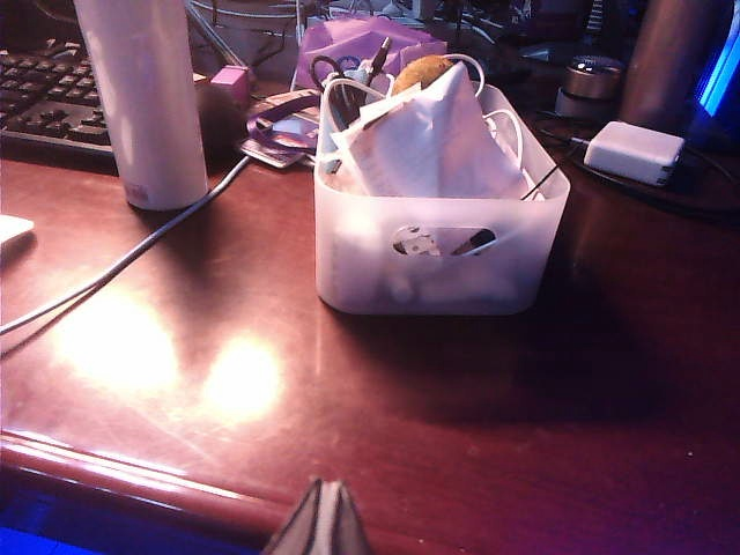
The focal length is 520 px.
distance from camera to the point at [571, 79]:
61 cm
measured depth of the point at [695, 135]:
62 cm
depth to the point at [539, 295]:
36 cm
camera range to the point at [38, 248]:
37 cm
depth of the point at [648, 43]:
56 cm
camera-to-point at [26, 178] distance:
45 cm
